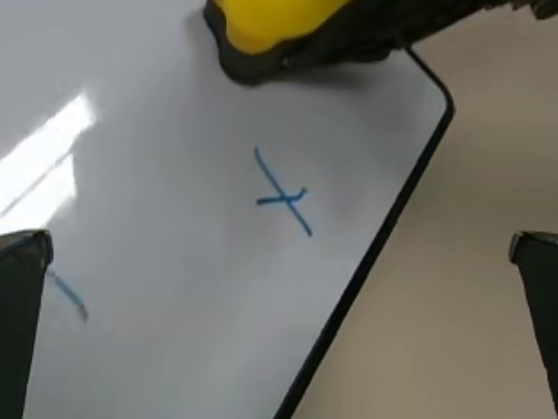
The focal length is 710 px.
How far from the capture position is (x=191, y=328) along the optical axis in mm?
197

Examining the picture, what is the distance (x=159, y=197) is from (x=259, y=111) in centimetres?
5.6

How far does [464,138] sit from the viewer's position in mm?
319

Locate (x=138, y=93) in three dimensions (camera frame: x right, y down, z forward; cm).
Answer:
(-4.4, -3.6, 21.7)

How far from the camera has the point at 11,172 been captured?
182mm

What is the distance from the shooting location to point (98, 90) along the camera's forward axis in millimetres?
209

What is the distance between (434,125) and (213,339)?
15.1 cm

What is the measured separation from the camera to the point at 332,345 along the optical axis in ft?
0.764

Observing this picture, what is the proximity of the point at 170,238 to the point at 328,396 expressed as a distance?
70 mm

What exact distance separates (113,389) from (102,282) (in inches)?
1.11

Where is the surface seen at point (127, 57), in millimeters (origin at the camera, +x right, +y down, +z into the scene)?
(-48, -48, 220)

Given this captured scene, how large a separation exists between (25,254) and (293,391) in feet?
0.432

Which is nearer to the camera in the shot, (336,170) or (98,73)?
(98,73)

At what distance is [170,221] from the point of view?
0.675ft

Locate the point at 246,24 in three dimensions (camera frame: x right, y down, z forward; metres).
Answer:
(-0.011, -0.061, 0.229)

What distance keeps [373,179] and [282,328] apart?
7.8 cm

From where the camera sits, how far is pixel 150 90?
0.724 feet

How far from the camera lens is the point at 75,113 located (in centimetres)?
20.1

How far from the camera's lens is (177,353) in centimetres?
19.1
